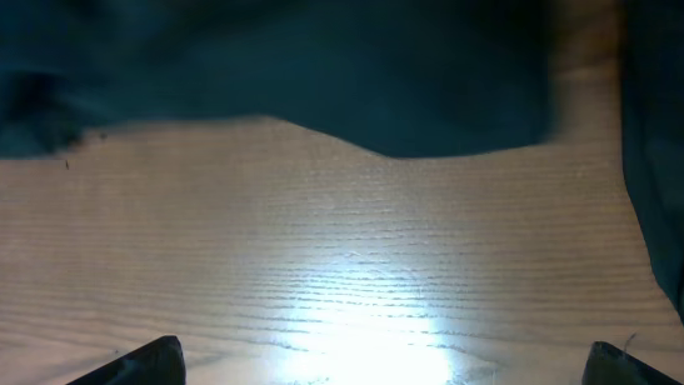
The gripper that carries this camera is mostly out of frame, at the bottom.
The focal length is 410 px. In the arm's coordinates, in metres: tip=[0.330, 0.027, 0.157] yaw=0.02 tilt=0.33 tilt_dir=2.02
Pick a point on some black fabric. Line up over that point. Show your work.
Black fabric: pixel (408, 75)
Spot straight below the gripper: (422, 244)
Error right in the image ≈ -0.010 m
Error up in the image ≈ 0.102 m
Image right, in the arm's axes = (cos(yaw), sin(yaw)) = (cos(0.02), sin(0.02)) = (1.000, 0.020)
Image up, in the arm's axes = (-sin(yaw), cos(yaw)) = (-0.020, 1.000)
Move = error right × image right + error up × image up = -0.010 × (1.000, 0.020) + 0.102 × (-0.020, 1.000) = (-0.012, 0.102) m
Goal = tip + move = (0.330, 0.027) + (-0.012, 0.102) = (0.318, 0.129) m
Distance to move = √((-0.012)² + 0.102²) = 0.103 m
Lined up before the move (within 0.02 m)? 0.103 ≥ 0.02, so no
